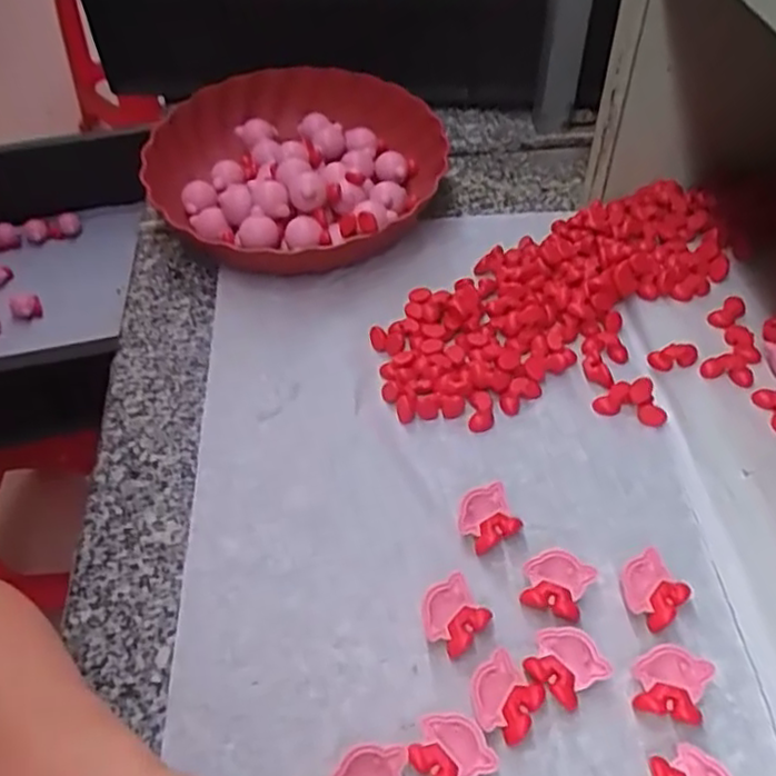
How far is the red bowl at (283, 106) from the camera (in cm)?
61.1
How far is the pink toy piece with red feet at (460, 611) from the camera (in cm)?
37.9
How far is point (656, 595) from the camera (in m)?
0.38
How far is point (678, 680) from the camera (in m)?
0.35
